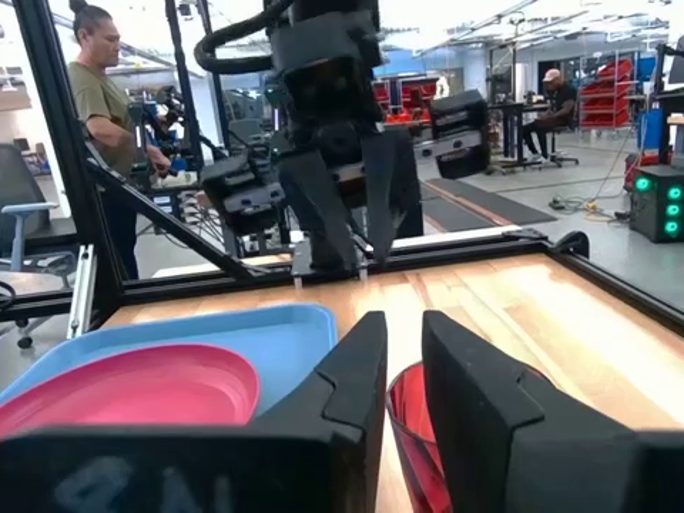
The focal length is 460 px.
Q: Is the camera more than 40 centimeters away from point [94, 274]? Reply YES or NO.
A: YES.
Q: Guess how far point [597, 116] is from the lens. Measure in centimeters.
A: Approx. 496.9 centimeters.
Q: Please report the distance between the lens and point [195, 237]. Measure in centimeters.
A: Approx. 81.5 centimeters.
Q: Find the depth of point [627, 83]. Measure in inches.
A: Approx. 183.6 inches.
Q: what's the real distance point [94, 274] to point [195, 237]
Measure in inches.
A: Approx. 6.7 inches.
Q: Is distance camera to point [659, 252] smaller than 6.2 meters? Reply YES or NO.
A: YES.
